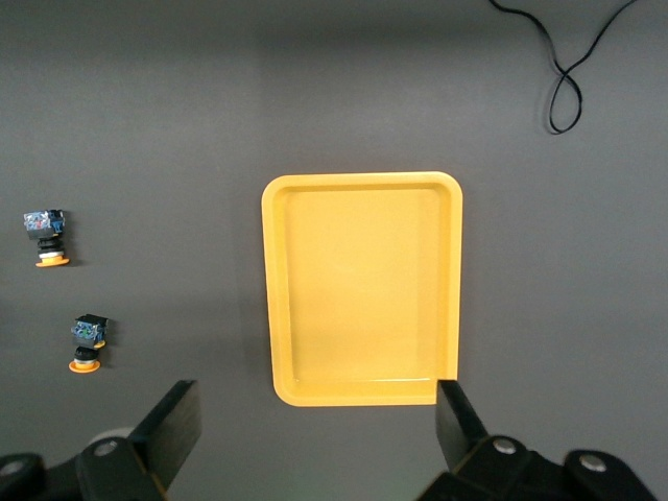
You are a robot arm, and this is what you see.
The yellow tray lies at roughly 58.0 centimetres from the camera.
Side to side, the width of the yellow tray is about 26.4 centimetres.
